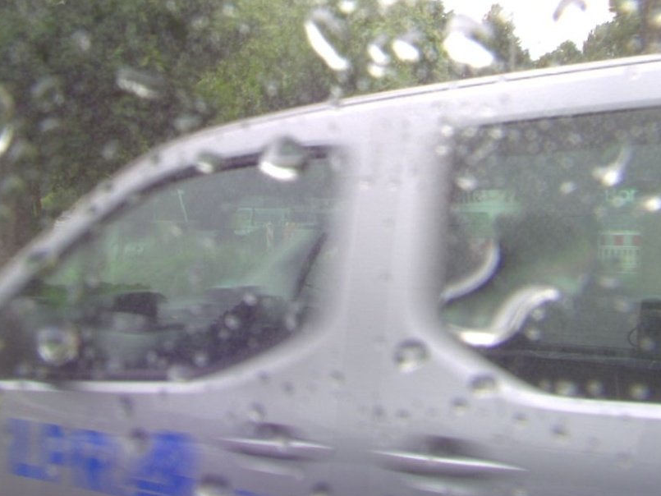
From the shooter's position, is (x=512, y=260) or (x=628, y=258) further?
(x=512, y=260)

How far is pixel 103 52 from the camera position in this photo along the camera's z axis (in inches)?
395

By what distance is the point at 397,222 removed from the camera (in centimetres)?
159

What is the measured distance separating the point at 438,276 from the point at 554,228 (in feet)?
0.84

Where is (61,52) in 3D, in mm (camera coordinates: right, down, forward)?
(-3405, -2377, 9938)

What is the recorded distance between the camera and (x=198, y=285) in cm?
202

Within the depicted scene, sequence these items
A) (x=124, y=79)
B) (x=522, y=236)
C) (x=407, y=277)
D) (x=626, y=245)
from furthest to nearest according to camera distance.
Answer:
(x=124, y=79) → (x=407, y=277) → (x=522, y=236) → (x=626, y=245)

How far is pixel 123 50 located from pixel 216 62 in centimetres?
153

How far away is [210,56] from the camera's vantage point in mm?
11251

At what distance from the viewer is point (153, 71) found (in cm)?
1025

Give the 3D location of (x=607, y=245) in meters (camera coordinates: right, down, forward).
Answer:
(0.50, 0.00, 1.50)

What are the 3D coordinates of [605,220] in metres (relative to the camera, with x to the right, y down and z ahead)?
(0.49, -0.05, 1.49)

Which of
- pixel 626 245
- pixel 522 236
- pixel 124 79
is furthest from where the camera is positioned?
pixel 124 79

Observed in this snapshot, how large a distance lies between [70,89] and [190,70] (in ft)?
6.58

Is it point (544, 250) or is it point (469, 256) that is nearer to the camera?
point (544, 250)

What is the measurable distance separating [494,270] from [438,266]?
13cm

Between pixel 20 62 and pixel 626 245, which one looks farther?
pixel 20 62

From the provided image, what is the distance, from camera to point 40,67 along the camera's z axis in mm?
9955

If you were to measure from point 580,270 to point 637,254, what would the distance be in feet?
0.35

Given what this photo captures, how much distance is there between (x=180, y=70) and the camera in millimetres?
10586

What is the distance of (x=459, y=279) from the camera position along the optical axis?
1.61m

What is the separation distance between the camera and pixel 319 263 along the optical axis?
192cm

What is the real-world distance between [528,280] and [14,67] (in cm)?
1019
